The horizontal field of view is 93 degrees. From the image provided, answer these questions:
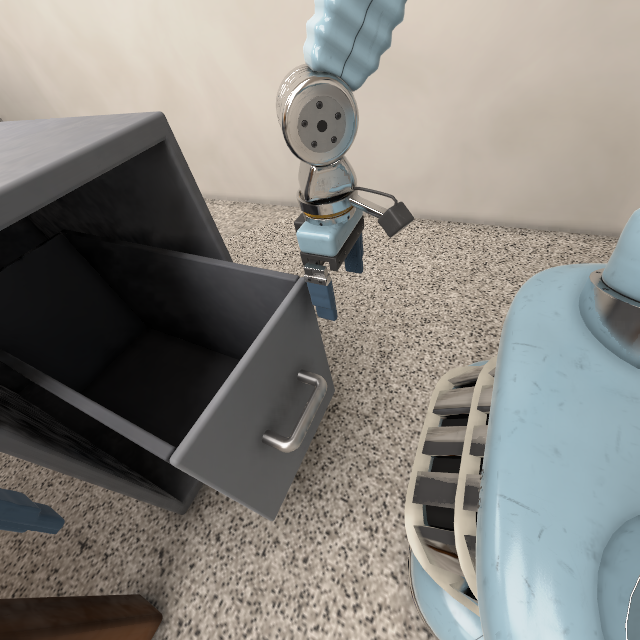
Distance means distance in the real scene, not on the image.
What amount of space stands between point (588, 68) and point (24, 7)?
208.7 centimetres

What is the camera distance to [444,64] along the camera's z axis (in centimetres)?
82.8

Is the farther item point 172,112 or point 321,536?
point 172,112

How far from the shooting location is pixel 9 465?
760 mm

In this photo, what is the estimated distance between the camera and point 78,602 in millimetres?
418

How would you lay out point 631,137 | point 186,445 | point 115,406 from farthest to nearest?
point 631,137 → point 115,406 → point 186,445

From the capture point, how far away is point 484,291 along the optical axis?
2.912 ft

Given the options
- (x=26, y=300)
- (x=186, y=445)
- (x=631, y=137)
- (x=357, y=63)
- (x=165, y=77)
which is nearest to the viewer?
(x=357, y=63)

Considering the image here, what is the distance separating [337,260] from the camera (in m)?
0.354

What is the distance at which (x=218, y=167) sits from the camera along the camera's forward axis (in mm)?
1441

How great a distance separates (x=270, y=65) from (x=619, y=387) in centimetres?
126.5

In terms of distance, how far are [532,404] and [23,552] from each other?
3.189 ft

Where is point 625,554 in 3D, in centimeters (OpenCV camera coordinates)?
(20.2, 15.5, 19.8)

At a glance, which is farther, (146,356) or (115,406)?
(146,356)

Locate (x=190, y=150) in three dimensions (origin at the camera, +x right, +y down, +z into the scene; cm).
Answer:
(-62.0, -81.2, 143.9)

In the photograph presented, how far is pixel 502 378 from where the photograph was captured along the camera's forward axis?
1.086ft

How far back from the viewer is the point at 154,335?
2.705 feet

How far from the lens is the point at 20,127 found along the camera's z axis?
0.484 m

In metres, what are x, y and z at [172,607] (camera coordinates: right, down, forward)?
(-0.259, 0.504, 0.527)

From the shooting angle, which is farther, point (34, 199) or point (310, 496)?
point (310, 496)

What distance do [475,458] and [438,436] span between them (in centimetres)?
7.0

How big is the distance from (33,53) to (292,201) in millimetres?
1417

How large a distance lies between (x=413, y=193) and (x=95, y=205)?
98.8 cm
